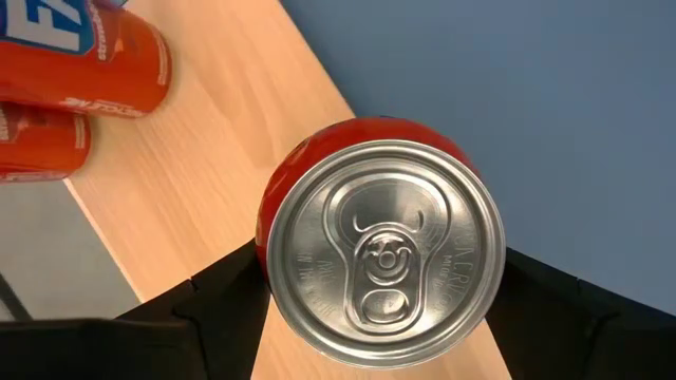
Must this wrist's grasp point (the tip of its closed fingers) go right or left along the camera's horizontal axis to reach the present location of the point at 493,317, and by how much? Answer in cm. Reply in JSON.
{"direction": "right", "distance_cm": 3.1}

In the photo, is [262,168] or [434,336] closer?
[434,336]

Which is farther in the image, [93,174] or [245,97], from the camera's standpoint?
[93,174]

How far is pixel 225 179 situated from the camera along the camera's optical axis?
23.2 cm

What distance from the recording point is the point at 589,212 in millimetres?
232

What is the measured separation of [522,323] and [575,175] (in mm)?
196

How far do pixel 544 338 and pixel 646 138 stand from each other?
0.23 m

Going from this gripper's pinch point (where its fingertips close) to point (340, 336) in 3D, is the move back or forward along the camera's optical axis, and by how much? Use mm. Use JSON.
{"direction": "back", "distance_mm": 26}

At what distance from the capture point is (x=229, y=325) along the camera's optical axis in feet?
0.24

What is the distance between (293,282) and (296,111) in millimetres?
157

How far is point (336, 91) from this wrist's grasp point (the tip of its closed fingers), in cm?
13.5

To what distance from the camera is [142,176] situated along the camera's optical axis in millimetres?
243

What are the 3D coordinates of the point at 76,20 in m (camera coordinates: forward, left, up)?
(0.152, 0.119, 0.078)

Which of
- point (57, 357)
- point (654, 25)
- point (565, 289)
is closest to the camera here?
point (57, 357)

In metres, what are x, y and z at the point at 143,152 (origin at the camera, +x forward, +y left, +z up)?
(0.241, 0.141, 0.029)

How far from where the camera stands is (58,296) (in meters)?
1.28

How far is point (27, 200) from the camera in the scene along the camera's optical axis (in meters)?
1.26

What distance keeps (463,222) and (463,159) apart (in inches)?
0.57

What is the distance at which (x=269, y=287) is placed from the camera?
8.6cm

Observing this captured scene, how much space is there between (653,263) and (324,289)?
0.26 metres

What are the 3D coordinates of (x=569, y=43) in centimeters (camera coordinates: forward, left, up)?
(22.5, -15.2, 9.9)

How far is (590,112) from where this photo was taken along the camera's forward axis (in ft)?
0.74

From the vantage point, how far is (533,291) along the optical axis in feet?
0.25

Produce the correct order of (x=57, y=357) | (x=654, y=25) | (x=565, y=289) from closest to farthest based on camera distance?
(x=57, y=357) < (x=565, y=289) < (x=654, y=25)

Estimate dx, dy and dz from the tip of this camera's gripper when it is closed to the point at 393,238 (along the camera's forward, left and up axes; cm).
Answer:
(-2.9, -0.2, 0.8)

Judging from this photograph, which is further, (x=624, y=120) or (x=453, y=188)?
(x=624, y=120)

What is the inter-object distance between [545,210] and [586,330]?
0.659ft
